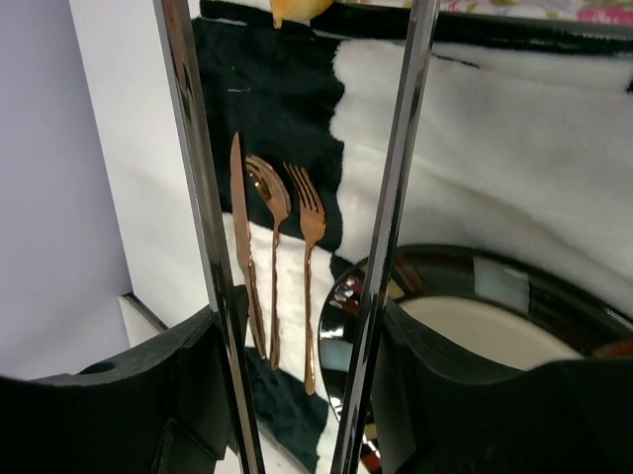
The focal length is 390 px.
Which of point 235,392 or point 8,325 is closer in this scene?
point 235,392

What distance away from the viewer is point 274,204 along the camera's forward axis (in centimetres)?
28.0

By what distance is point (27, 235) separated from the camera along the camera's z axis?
56.1 centimetres

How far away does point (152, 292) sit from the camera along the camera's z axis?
57.5 cm

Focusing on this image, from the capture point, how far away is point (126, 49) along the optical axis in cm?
39.2

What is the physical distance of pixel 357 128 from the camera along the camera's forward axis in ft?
0.664

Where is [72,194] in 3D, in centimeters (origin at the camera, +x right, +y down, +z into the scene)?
(-37.1, -6.9, 58.4)

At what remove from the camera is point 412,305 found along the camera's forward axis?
0.703 feet

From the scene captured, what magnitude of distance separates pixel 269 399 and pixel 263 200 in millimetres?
215

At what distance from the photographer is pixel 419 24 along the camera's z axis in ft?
0.298

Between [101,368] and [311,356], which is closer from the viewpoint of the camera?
[101,368]

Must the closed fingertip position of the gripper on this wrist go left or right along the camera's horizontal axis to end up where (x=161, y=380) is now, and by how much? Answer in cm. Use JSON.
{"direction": "left", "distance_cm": 2.1}

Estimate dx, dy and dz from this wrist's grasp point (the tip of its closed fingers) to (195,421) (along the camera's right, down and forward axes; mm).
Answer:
(-21, 19, -66)

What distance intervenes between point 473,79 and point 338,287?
0.439 ft

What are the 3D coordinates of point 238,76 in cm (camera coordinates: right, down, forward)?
(-5.2, -10.7, 25.3)

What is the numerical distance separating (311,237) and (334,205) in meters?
0.036

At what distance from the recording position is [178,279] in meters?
0.488

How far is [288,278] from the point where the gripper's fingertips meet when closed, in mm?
155

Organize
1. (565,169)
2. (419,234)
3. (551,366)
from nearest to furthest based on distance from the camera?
1. (551,366)
2. (565,169)
3. (419,234)

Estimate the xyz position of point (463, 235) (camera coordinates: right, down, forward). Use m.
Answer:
(0.066, -0.002, 0.179)

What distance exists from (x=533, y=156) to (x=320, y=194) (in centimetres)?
12.8

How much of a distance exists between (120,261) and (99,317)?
11.2 cm

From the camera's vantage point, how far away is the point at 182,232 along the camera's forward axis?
17.05 inches

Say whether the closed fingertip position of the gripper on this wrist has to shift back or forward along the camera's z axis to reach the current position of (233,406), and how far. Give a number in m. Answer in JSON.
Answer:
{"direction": "back", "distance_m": 0.034}

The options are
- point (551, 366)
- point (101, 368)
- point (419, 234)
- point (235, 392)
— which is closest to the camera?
point (551, 366)

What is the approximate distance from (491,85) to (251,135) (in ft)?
0.549
